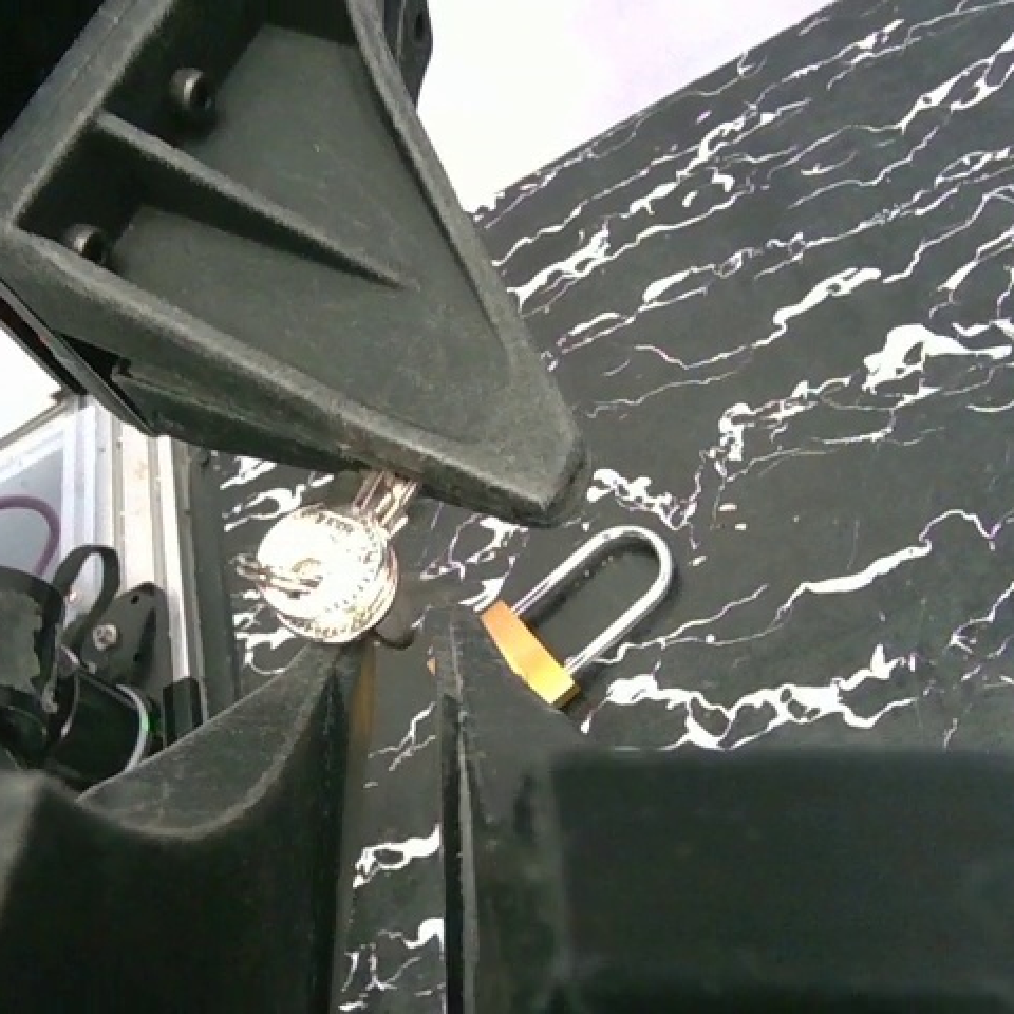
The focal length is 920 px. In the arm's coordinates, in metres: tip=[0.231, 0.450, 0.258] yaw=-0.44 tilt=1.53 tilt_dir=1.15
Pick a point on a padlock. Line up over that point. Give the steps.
Padlock: at (634, 537)
Spot straight below the gripper: (399, 624)
Offset right in the picture ≈ 0.002 m
Offset up in the picture ≈ 0.165 m
Picture right, in the arm's axes = (cos(yaw), sin(yaw)) = (cos(-0.44), sin(-0.44)) = (0.905, -0.426)
Picture up, in the arm's axes = (-sin(yaw), cos(yaw)) = (0.426, 0.905)
Move = offset right × picture right + offset up × picture up = 0.002 × (0.905, -0.426) + 0.165 × (0.426, 0.905) = (0.072, 0.148) m
Target = tip + move = (0.231, 0.450) + (0.072, 0.148) = (0.303, 0.598) m
Distance to move = √(0.072² + 0.148²) = 0.165 m
Already lined up (within 0.02 m)? 0.165 ≥ 0.02, so no
